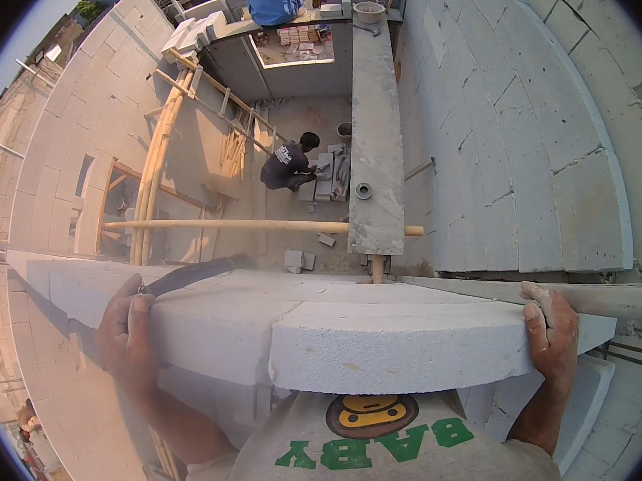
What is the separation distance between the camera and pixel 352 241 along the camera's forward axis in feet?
4.234

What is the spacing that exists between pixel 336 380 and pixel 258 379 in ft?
0.271

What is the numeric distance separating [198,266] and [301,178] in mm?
2511

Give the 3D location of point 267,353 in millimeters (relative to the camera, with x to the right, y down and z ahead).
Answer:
(-56, 115, 230)

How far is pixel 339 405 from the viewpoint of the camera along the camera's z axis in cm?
25.5

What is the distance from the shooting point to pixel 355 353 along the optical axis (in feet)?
0.731

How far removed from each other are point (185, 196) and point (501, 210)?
349.7 centimetres

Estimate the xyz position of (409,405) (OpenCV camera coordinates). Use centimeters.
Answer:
(10.3, 19.3, 22.8)

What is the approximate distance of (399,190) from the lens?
1.311 meters

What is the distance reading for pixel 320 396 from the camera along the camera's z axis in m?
0.288

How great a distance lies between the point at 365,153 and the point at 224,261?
3.770 feet

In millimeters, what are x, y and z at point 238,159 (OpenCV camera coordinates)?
(-1349, -1327, 3742)

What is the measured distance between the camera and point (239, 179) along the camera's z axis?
371.5 centimetres

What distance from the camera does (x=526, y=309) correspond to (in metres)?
0.200

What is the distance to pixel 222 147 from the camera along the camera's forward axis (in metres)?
3.655

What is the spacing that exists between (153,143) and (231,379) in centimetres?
233.7

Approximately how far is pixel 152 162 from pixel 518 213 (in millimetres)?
2483

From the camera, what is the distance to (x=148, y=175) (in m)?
1.715
